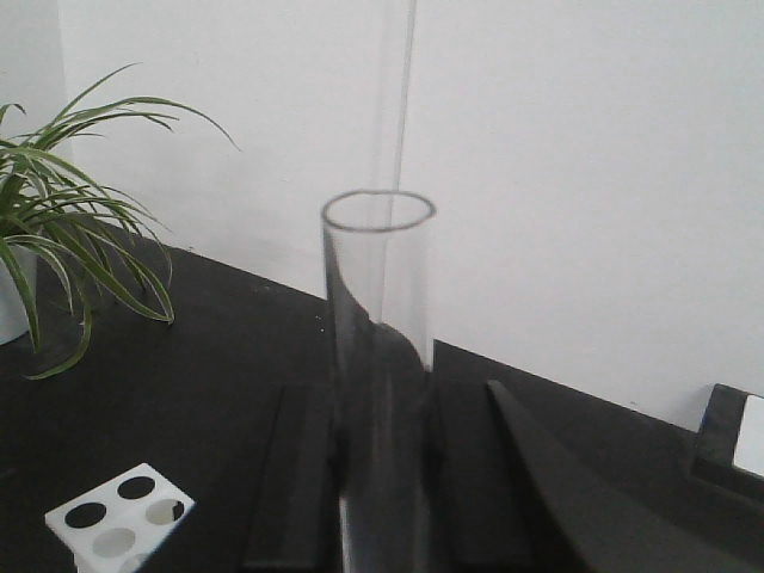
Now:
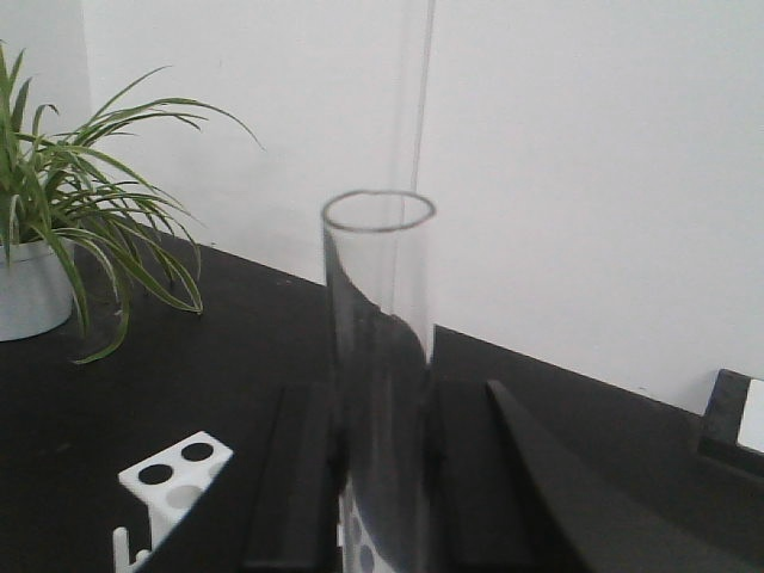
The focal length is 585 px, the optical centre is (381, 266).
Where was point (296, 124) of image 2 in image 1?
[273, 124]
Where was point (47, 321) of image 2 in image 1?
[6, 333]
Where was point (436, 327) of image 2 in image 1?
hidden
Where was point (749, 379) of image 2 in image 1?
[745, 394]
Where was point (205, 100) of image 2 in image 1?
[177, 100]
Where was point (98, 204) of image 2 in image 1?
[63, 208]
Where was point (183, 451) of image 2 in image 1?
[120, 487]
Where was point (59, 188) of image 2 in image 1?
[20, 191]
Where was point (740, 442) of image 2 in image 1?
[736, 463]
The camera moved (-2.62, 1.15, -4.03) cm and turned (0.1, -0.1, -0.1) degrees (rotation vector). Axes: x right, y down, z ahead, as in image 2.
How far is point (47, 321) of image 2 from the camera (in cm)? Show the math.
Same point in image 1: (6, 333)
Lens distortion: small
Corrected for the turn = (6, 333) rotated by (-0.1, 0.1, 0.1) degrees = (7, 333)
Parallax in x = 7 - 47 = -40 px
Pixels from centre = 7 - 381 = -374 px
Depth = (focal length * move right - pixels from centre * move ahead) / parallax = (585 * (-2.62) - (-374) * (-4.03)) / (-40) = (-1532.7 - 1507.22) / (-40) = -3039.92 / (-40) = 76.0 cm
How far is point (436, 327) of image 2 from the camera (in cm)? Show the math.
Same point in image 1: hidden, so can't triangulate
Depth: about 87.7 cm
